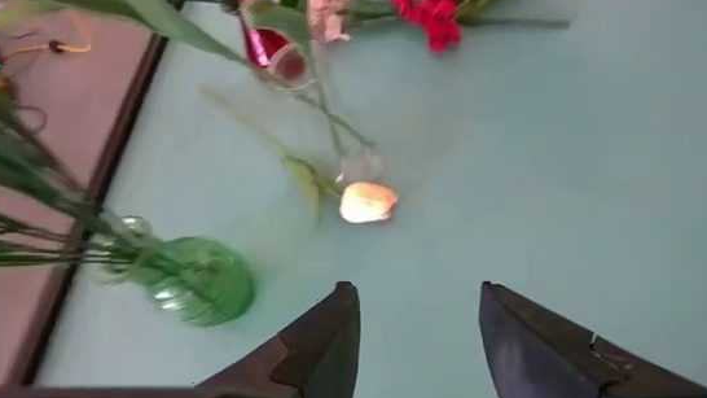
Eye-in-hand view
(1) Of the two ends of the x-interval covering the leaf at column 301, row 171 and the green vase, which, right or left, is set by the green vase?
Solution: left
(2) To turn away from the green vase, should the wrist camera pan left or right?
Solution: right
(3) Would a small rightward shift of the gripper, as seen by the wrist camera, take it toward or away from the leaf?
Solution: away from
